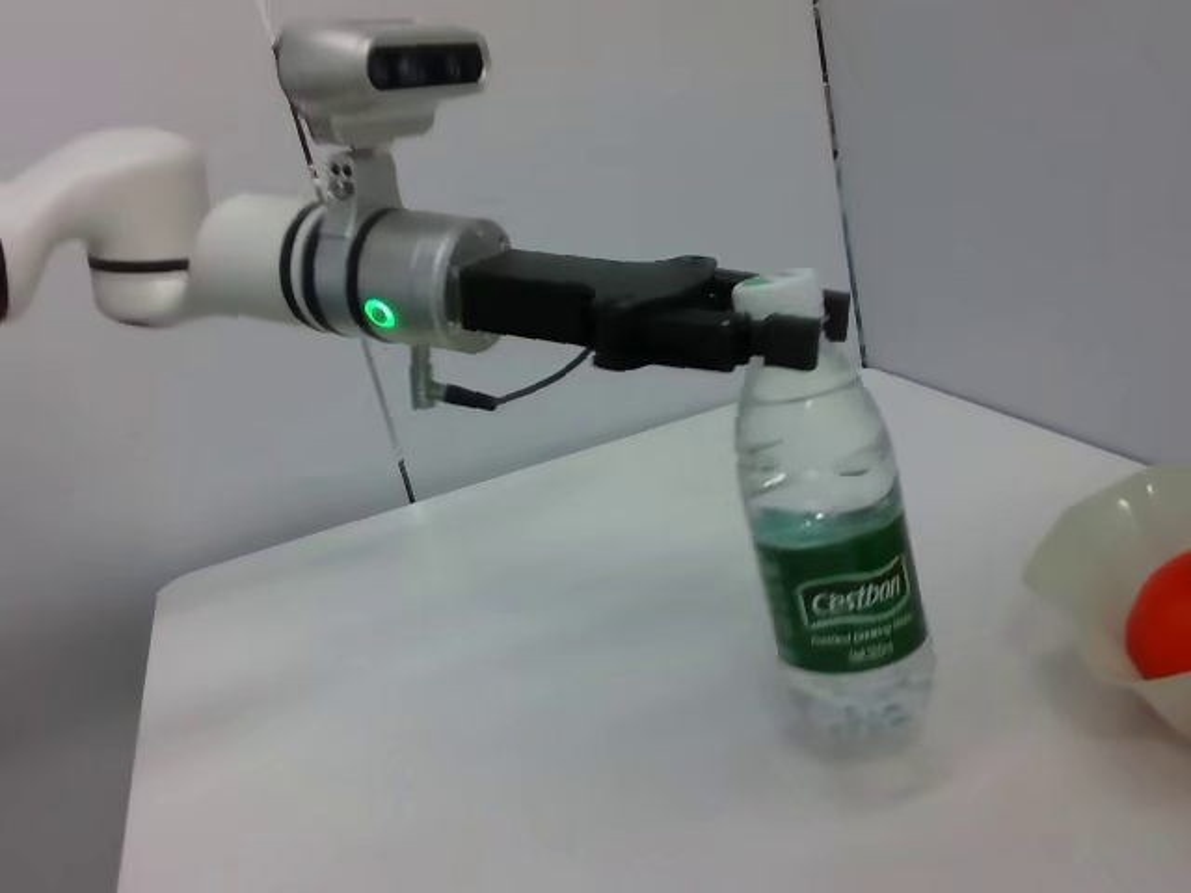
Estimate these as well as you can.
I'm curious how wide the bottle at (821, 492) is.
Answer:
Roughly 57 millimetres.
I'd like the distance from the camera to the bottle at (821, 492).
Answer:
Estimated at 426 millimetres.
